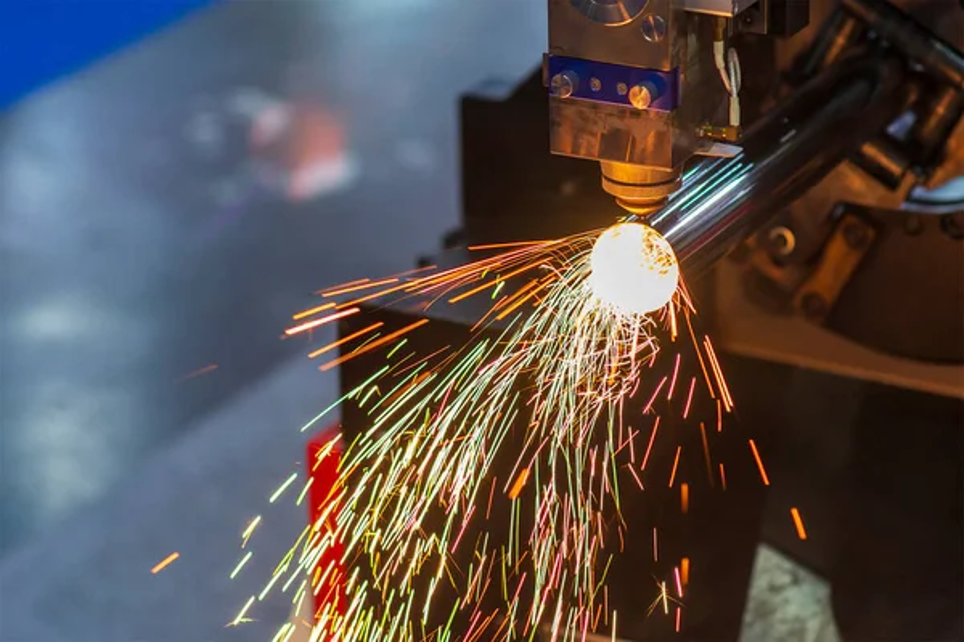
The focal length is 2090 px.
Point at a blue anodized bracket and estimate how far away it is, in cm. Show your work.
Location: (617, 82)
Edge pixels: (548, 69), (678, 93)
Span in the image = √((678 - 548)² + (93 - 69)²) = 132 px
True span ≈ 6.8 cm
Distance from the camera = focal length × true span / span in the image = 2090 × 6.8 / 132 = 107.7 cm
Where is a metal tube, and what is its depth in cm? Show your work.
Location: (780, 161)
Edge pixels: (673, 244), (898, 65)
Span in the image = √((898 - 673)² + (244 - 65)²) = 288 px
True span ≈ 17.3 cm
Distance from the camera = focal length × true span / span in the image = 2090 × 17.3 / 288 = 125.5 cm
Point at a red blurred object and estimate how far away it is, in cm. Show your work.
Location: (318, 507)
Edge pixels: (322, 430), (330, 612)
Span in the image = √((330 - 322)² + (612 - 430)²) = 182 px
True span ≈ 12.3 cm
Distance from the camera = focal length × true span / span in the image = 2090 × 12.3 / 182 = 141.2 cm
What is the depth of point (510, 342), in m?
1.280
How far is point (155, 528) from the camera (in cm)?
169.0
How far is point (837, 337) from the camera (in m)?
1.584
